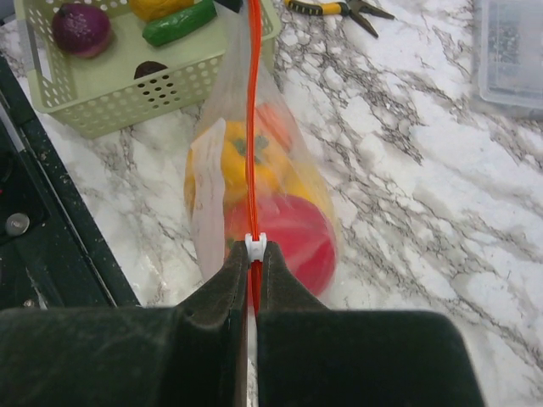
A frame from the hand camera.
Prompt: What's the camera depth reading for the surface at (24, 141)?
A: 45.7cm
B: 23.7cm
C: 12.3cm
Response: A: 45.7cm

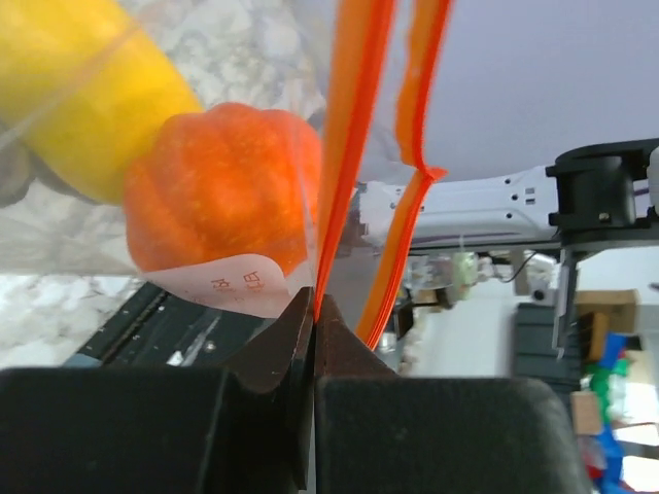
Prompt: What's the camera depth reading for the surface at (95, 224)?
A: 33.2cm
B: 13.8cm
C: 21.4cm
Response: A: 33.2cm

